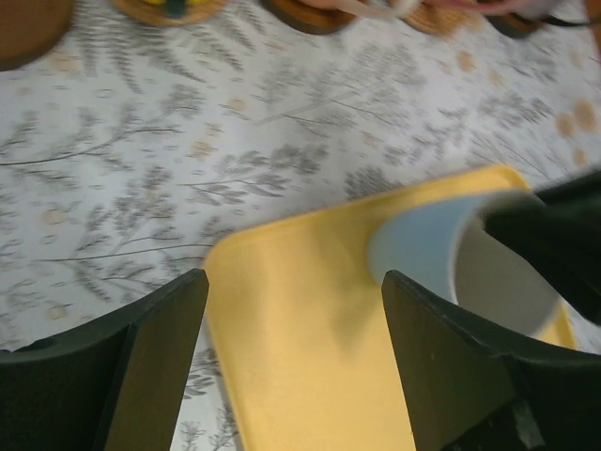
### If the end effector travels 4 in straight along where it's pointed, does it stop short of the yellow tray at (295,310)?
no

